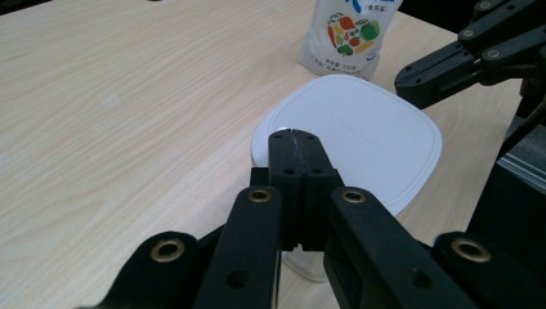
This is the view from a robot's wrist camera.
Between the lid at [350, 138] and point [102, 40], the more distant from the lens is point [102, 40].
Between point [81, 222] and point [113, 153], the more distant from the lens is point [113, 153].
Between point [25, 263] and point [138, 45], the more distant from the lens is point [138, 45].
Between point [240, 147] and point [517, 286], the more distant from the lens is point [240, 147].
The direct distance between the lid at [350, 138] and point [81, 222] works out to 211 mm.
